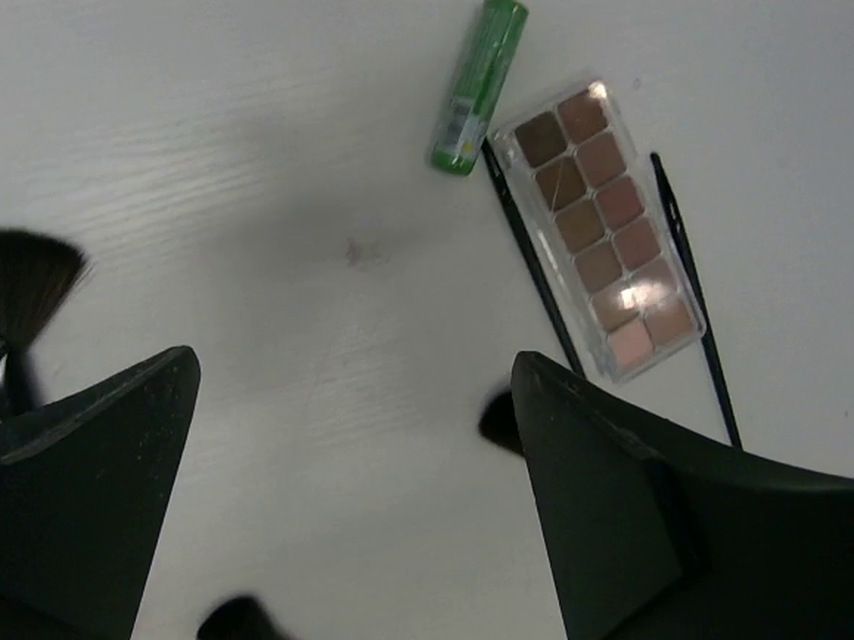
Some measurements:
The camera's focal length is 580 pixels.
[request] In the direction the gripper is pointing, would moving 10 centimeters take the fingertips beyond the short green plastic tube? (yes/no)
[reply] No
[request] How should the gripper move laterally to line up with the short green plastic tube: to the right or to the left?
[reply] right
